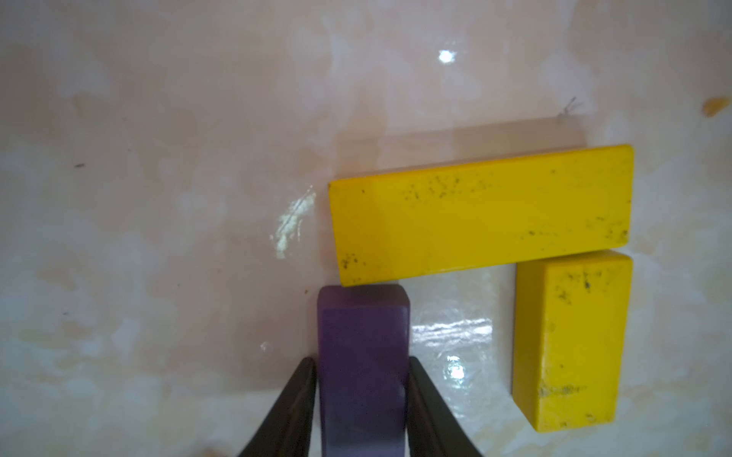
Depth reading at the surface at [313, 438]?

102 mm.

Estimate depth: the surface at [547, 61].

82 mm.

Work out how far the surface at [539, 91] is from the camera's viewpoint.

84 mm.

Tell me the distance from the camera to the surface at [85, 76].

75 mm.

